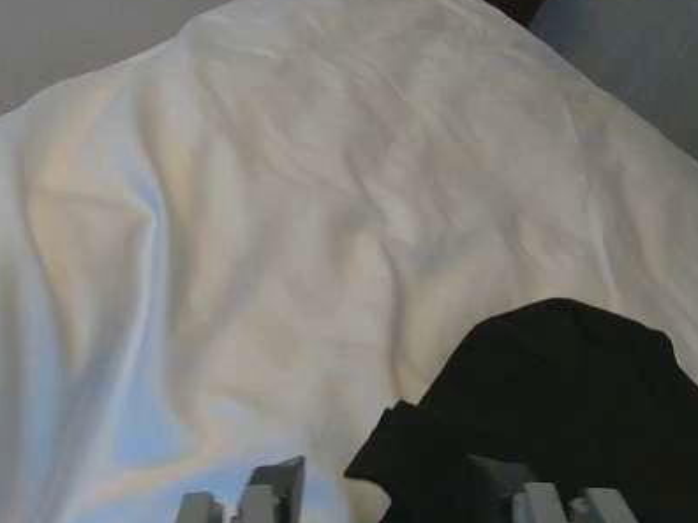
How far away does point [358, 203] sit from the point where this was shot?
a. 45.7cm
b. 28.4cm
a. 45.7cm
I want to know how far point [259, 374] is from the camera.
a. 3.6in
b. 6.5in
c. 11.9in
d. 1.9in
c. 11.9in
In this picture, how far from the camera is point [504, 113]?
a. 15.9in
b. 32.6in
b. 32.6in
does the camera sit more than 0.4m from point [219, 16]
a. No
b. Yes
b. Yes
